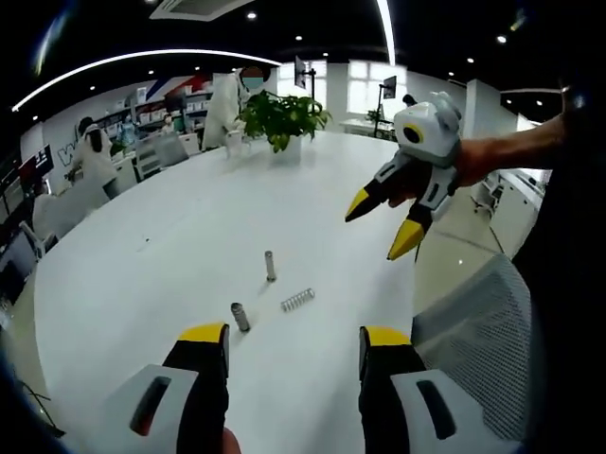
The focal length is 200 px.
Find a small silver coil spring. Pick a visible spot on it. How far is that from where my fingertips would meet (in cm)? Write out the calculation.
Where the fingertips would meet: pixel (303, 329), depth: about 11.6 cm
Small silver coil spring: pixel (306, 295), depth: about 30.0 cm
Forward = object depth - fingertip depth = 30.0 - 11.6 = 18.4 cm
Right of the fingertips: about 0.9 cm
Down from the fingertips: about 3.3 cm
Distance = sqrt(forward^2 + right^2 + down^2) = sqrt(18.4^2 + 0.9^2 + 3.3^2) = 18.7 cm
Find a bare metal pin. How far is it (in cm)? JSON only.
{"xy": [272, 276], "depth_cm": 31.9}
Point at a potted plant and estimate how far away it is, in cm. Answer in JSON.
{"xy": [285, 118], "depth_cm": 68.7}
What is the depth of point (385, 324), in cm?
25.2
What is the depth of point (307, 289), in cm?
30.2
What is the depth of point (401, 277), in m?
0.32
